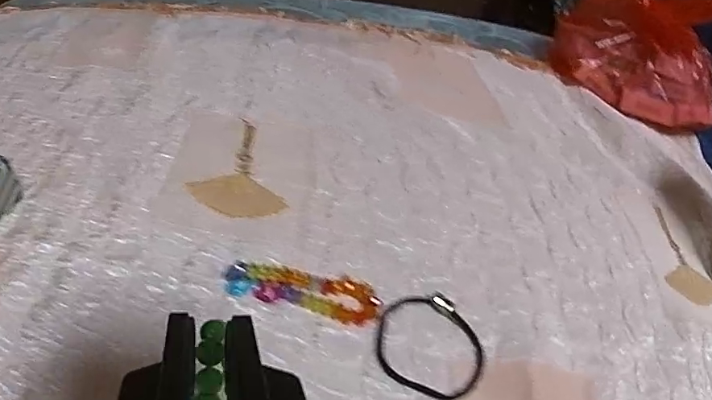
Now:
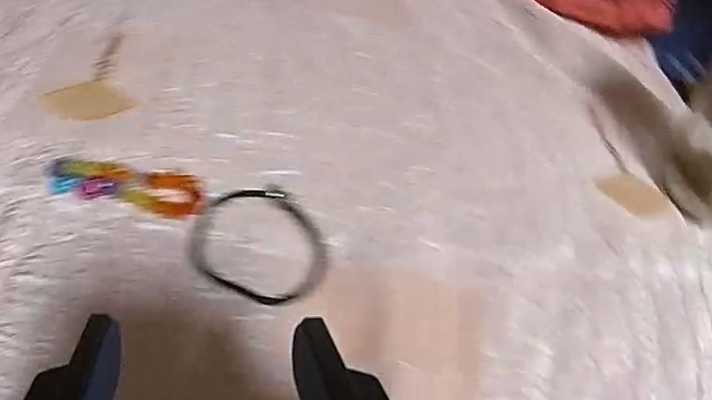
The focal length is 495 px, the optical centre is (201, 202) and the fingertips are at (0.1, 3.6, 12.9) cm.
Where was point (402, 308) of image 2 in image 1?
[544, 397]
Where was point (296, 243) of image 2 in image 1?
[461, 346]
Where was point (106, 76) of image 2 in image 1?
[251, 171]
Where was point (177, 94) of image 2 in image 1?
[327, 197]
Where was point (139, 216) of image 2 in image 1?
[320, 321]
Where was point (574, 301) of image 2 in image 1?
[656, 381]
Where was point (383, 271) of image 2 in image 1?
[527, 367]
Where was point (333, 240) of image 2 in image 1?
[487, 341]
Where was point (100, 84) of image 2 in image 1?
[246, 179]
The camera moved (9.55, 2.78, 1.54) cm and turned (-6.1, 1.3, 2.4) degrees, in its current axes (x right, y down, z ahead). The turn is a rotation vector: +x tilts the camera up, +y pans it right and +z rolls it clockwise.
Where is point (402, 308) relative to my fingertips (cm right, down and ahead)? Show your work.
Match in image 1: (544, 397)
Lens distortion: too large to triangulate
Depth by eye ≈ 20.8 cm
Right of the camera ≈ 9.1 cm
Down from the camera ≈ 4.8 cm
Offset = (right, down, depth) − fingertips = (9.1, 4.8, 20.8) − (0.1, 3.6, 12.9) = (9.0, 1.2, 7.9) cm
Would the fingertips close on that exact spot? no
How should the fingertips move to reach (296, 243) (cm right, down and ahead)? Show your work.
Match in image 1: (461, 346)
Lens distortion: too large to triangulate
Depth by eye ≈ 23.8 cm
Right of the camera = (x − centre x) × depth / focal length = (296 − 201) × 23.8 / 495 = 4.6 cm
Down from the camera = (y − centre y) × depth / focal length = (243 − 202) × 23.8 / 495 = 2.0 cm
Offset = (right, down, depth) − fingertips = (4.6, 2.0, 23.8) − (0.1, 3.6, 12.9) = (4.5, -1.6, 10.9) cm
Would the fingertips close on that exact spot? no
